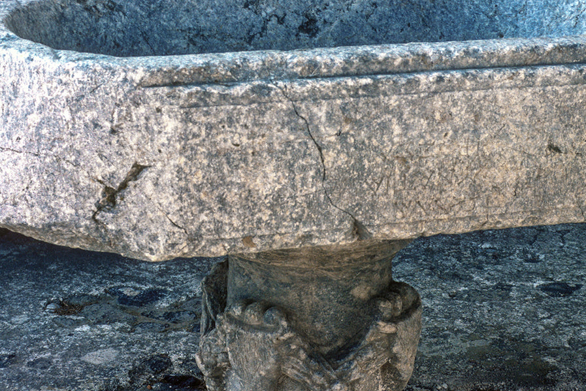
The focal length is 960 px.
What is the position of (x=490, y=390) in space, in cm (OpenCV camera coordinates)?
(45, 45, 220)

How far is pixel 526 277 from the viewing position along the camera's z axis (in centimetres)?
278

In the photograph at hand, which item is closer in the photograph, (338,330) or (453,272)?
(338,330)

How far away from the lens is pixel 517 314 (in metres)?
2.57

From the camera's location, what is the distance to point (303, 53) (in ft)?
4.43

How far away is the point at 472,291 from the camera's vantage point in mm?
2705

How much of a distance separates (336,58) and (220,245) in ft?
1.01

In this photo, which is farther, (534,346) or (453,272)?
(453,272)

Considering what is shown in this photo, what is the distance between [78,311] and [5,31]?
1268 mm

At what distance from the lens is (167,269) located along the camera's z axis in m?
2.92

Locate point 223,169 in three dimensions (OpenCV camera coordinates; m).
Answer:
(-0.10, -0.04, 1.32)

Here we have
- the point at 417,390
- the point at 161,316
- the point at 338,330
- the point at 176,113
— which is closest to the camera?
the point at 176,113

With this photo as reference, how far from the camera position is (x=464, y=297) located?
266 cm

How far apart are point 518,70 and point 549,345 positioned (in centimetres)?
120

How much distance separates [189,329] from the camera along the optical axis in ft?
8.28

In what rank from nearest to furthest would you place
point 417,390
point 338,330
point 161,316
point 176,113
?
point 176,113 → point 338,330 → point 417,390 → point 161,316

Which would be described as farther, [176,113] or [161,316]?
[161,316]

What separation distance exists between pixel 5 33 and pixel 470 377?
1.33 m

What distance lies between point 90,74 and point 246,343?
2.13 ft

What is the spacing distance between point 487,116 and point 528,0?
699mm

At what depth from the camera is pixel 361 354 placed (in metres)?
1.76

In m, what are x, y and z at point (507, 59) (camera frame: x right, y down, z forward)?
(0.31, -0.20, 1.40)

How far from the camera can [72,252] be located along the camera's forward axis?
9.89ft
